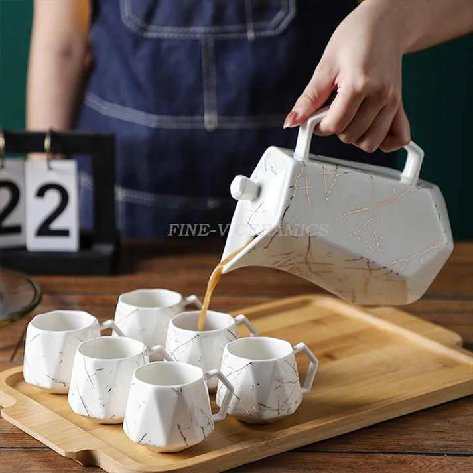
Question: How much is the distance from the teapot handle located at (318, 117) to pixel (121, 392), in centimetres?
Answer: 30.7 centimetres

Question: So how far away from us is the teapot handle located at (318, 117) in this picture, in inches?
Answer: 50.6 inches

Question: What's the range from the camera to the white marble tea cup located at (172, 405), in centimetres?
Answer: 114.3 centimetres

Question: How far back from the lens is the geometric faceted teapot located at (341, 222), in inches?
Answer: 50.0 inches

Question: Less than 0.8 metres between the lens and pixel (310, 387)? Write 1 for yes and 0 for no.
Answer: 0

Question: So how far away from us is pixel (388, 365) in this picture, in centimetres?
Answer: 136.9 centimetres

